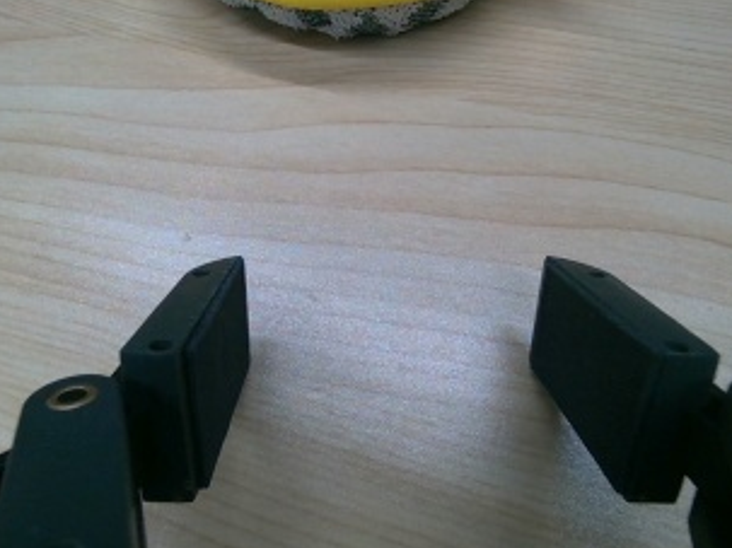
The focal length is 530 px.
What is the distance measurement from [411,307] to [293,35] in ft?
0.32

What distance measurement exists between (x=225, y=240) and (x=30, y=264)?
0.04 meters

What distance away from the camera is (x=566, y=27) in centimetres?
16.3

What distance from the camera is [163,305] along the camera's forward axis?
0.250 ft

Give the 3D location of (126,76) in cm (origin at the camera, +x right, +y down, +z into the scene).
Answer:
(-6.9, -5.7, 14.9)

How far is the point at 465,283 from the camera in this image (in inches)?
4.70

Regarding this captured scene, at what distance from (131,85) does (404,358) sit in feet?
0.36

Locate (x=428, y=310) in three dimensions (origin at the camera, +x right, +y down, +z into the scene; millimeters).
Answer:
(14, 8, 116)

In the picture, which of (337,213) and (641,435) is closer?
(641,435)

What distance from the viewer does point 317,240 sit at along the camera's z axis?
0.12 meters

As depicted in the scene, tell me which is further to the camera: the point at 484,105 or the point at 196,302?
the point at 484,105

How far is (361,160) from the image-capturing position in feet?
0.45

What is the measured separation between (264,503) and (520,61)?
136 mm

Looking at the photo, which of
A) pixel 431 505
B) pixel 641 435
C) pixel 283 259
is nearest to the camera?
pixel 641 435

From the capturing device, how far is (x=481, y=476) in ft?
0.33

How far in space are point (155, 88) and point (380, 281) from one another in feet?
0.29

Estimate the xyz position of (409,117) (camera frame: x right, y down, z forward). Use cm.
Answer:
(1.2, -4.3, 14.3)

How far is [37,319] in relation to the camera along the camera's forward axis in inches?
4.43

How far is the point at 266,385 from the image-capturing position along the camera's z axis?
0.11m

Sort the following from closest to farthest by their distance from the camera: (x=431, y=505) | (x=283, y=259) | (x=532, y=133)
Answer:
(x=431, y=505) < (x=283, y=259) < (x=532, y=133)

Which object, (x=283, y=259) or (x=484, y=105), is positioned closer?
(x=283, y=259)

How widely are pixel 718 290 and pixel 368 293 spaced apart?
0.08 m

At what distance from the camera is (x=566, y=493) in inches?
3.88
